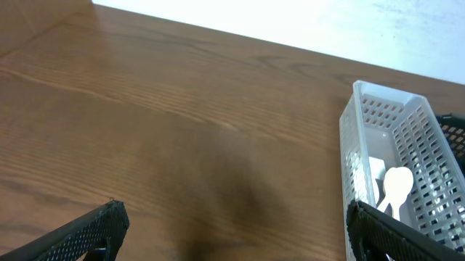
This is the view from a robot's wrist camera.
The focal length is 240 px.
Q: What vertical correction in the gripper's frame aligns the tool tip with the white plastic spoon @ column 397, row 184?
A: down: 16.0 cm
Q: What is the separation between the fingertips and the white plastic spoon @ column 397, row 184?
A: 36.9 cm
